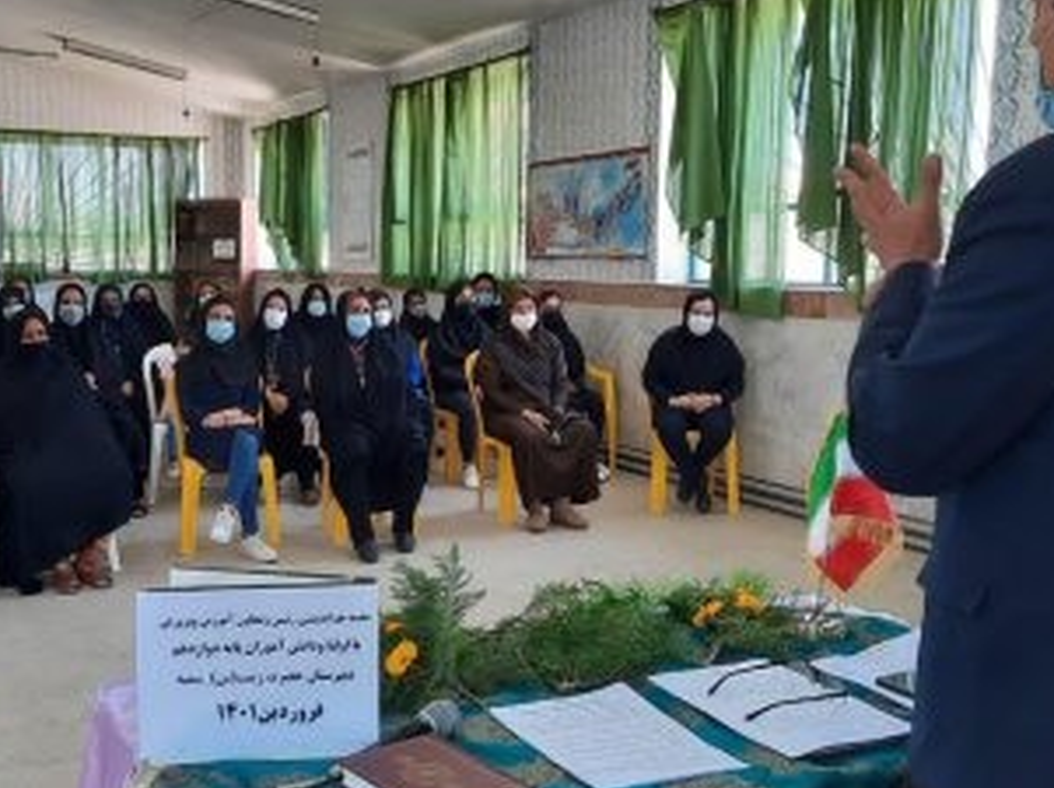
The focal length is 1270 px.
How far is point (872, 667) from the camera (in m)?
1.650
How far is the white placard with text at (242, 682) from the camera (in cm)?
134.5
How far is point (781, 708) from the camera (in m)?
1.493
